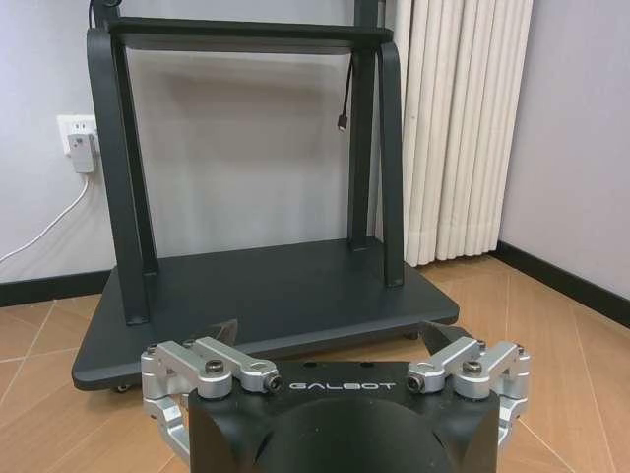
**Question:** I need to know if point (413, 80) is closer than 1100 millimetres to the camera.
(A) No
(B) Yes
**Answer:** B

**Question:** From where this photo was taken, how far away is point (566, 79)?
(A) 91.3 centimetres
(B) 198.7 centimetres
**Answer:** A

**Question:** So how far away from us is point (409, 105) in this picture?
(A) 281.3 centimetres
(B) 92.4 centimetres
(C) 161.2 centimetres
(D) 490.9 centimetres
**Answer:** B

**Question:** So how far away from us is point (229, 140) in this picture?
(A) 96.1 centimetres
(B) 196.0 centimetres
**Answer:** A

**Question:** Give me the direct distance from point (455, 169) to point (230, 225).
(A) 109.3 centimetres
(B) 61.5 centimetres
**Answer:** B

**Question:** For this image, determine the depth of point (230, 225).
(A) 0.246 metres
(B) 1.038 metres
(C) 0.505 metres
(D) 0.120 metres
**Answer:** B

